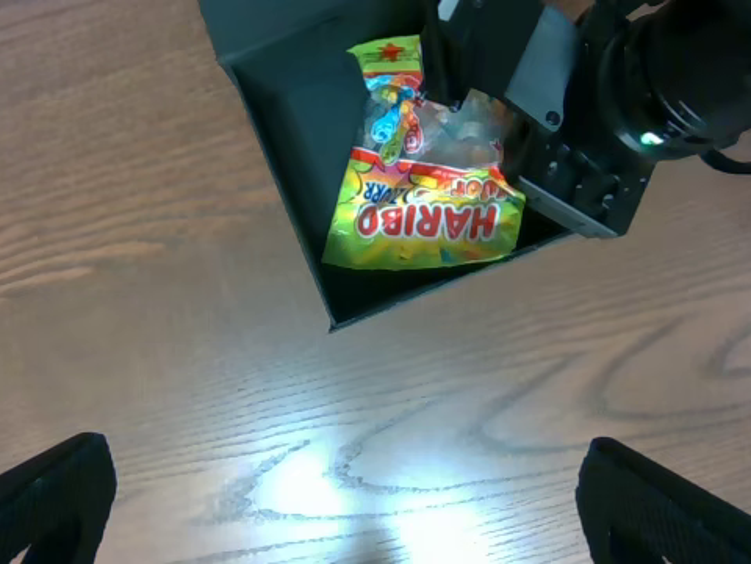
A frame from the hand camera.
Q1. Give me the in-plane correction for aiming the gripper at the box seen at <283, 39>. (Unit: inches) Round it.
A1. Left 1 inch, up 3 inches.

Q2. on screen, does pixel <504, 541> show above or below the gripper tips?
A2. In the picture, pixel <504, 541> is below the gripper tips.

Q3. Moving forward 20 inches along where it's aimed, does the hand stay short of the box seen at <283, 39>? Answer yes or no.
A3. No.

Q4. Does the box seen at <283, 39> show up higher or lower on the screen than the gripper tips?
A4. The box seen at <283, 39> is higher in the picture.

